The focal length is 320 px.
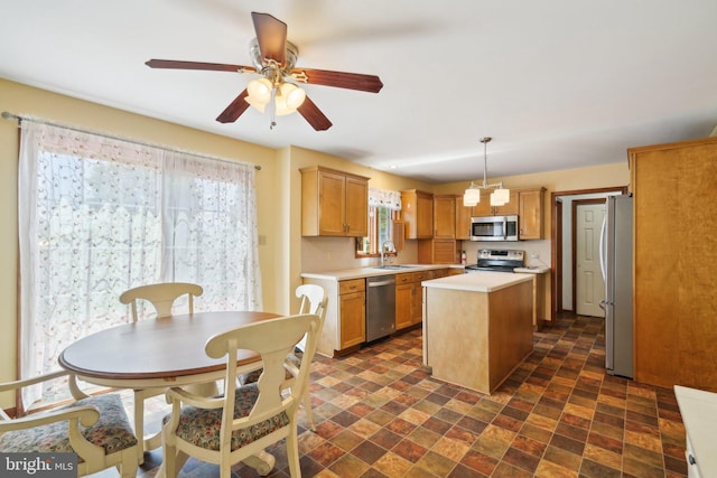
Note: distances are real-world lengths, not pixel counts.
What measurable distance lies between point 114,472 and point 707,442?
2.60m

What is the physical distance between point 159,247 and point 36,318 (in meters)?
0.94

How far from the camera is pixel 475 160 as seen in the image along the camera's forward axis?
444 cm

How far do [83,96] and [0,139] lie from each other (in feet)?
2.01

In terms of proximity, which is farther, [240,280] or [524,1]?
[240,280]

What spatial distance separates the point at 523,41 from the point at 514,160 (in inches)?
113

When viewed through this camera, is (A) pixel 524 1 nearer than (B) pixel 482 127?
Yes

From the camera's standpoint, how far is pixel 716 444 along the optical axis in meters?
0.85

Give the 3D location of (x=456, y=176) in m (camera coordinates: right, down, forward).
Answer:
(1.68, -1.08, 5.54)

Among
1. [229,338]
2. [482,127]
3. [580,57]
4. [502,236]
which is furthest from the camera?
[502,236]

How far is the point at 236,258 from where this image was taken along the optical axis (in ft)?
11.6

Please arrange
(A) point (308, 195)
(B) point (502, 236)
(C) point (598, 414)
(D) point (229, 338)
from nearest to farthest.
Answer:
(D) point (229, 338)
(C) point (598, 414)
(A) point (308, 195)
(B) point (502, 236)

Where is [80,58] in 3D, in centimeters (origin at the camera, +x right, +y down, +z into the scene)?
(-175, -113, 203)

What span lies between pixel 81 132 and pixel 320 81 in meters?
2.16

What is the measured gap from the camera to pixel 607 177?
458cm

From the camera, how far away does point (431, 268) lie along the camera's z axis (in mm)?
5016

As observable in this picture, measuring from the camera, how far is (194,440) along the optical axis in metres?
1.41

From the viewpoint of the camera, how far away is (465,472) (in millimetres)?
1795

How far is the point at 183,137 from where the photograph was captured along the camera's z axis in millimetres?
3184

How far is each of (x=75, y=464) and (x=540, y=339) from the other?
4.64 meters

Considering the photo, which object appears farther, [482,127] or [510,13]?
[482,127]

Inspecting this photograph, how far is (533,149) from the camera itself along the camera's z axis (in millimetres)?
3887

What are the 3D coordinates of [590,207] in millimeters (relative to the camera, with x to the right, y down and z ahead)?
(3978, -537, 5523)
